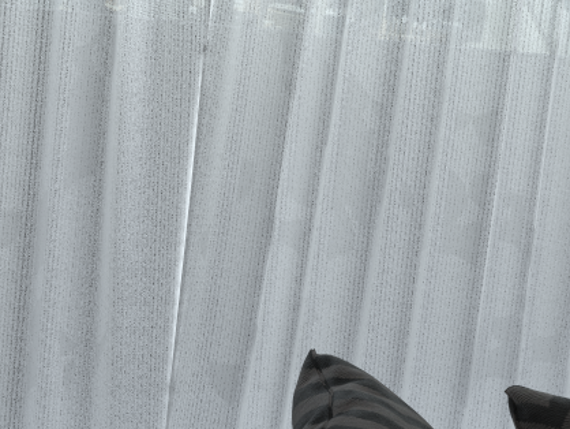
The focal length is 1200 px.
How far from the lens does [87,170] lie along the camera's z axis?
6.89ft

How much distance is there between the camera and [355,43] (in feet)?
7.81

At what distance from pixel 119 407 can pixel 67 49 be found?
2.23 ft

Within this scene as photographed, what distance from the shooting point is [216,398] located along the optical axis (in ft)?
7.69

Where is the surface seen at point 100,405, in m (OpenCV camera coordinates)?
(-0.34, 0.35, 2.23)

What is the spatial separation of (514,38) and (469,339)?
0.63 meters

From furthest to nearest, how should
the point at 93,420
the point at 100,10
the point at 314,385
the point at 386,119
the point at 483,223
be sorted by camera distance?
the point at 483,223, the point at 386,119, the point at 93,420, the point at 100,10, the point at 314,385

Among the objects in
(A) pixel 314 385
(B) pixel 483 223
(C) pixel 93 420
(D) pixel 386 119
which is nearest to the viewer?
(A) pixel 314 385

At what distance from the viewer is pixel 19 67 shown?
2.05m

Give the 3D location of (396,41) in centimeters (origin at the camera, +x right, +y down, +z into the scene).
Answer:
(21, -33, 234)

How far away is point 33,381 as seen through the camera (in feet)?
7.13

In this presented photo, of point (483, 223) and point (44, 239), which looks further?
point (483, 223)

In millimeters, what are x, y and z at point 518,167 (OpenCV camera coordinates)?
(494, -102, 2606)

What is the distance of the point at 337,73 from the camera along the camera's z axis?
233 centimetres

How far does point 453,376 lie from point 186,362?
1.99ft

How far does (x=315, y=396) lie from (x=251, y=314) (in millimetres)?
697

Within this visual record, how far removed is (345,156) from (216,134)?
30 cm

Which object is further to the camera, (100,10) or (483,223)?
(483,223)

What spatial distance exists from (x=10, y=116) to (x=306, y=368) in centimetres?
73

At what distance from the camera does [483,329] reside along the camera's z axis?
8.75ft

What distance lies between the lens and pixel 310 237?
2.36 meters

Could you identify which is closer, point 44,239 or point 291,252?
point 44,239

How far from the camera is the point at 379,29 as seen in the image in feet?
7.72
